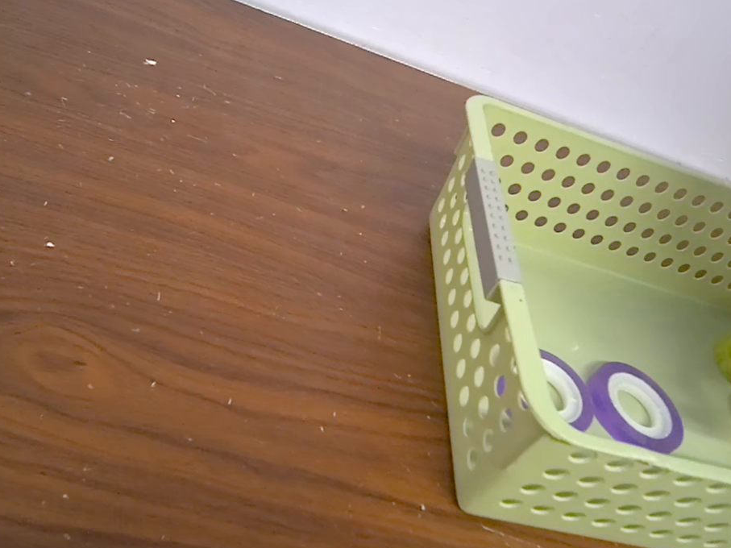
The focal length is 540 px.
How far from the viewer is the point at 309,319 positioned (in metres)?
0.282

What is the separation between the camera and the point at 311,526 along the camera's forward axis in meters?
0.217

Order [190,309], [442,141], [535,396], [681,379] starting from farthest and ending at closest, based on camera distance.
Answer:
[442,141], [681,379], [190,309], [535,396]

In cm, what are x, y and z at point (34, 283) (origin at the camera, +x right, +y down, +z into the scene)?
(-15.2, 0.4, 24.0)

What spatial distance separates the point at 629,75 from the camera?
570mm

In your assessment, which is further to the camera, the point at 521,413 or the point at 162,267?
the point at 162,267

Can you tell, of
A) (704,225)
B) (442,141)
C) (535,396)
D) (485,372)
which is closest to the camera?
(535,396)

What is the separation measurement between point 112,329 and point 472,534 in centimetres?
18.0

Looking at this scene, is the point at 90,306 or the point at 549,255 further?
the point at 549,255

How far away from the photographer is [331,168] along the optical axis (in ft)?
1.222

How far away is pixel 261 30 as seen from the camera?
18.39 inches

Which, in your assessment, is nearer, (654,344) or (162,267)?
(162,267)

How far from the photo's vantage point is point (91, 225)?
271 millimetres

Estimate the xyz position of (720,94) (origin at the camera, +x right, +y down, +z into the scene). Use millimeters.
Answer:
(367, -175, 582)

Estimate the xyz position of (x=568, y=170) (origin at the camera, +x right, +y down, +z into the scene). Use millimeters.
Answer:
(130, -62, 356)

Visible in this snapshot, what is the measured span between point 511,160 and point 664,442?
0.174m

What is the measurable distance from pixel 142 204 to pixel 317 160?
125 mm

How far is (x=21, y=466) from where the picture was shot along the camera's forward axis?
19.3 centimetres

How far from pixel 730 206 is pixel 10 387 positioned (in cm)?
42.9

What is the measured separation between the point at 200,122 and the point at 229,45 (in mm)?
107

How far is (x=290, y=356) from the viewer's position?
0.264 m

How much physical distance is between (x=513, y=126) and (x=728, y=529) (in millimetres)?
219

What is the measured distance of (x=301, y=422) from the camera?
244mm
